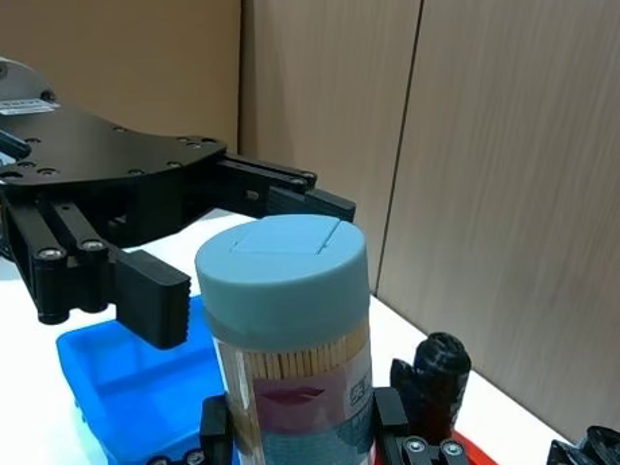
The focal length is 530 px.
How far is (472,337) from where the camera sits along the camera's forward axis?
24.04 inches

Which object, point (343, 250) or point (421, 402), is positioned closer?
point (343, 250)

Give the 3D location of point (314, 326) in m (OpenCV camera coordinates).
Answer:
(0.001, 0.022, 0.125)

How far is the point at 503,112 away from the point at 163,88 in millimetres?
563

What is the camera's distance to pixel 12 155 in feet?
0.58

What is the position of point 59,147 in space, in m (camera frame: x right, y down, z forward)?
(-0.084, -0.029, 0.176)

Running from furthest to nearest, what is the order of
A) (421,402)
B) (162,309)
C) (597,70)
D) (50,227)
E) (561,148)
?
(561,148), (597,70), (421,402), (50,227), (162,309)

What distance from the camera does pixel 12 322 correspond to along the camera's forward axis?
60.8 cm

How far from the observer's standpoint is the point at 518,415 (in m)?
0.56

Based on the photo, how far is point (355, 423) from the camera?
0.14m

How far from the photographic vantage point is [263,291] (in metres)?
0.12

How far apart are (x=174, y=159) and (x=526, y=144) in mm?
419

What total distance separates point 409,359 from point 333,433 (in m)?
0.51

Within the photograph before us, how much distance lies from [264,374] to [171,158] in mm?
91

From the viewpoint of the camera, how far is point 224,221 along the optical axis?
0.92 meters

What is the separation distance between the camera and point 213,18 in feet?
2.86

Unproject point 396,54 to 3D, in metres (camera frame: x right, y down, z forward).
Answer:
(0.102, -0.209, 0.633)

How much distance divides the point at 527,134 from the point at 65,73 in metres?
0.64

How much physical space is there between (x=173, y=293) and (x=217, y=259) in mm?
16

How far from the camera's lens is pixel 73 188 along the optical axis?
0.506 feet

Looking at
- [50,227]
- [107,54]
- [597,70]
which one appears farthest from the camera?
[107,54]

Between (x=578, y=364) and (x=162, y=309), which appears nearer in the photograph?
(x=162, y=309)

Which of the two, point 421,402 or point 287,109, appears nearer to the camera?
point 421,402
